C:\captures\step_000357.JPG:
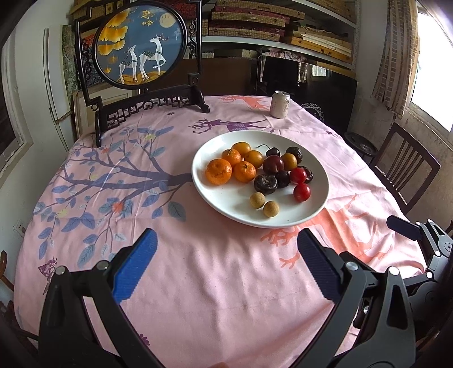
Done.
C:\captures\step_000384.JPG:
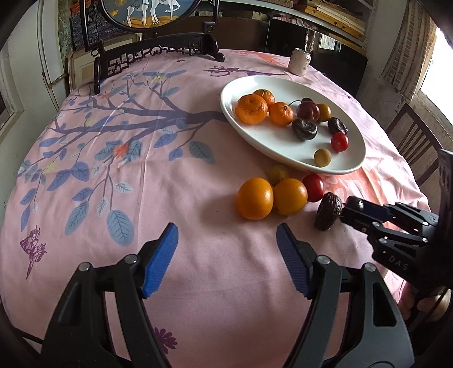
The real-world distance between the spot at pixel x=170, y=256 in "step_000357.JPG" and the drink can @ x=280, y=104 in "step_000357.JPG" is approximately 21.0 inches.
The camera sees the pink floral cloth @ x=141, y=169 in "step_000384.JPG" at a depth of 7.2 inches.
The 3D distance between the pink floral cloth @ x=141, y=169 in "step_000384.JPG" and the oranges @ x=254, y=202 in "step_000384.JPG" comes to 5.2 inches.
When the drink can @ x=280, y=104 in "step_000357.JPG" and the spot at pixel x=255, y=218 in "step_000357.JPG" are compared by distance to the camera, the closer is the spot at pixel x=255, y=218 in "step_000357.JPG".
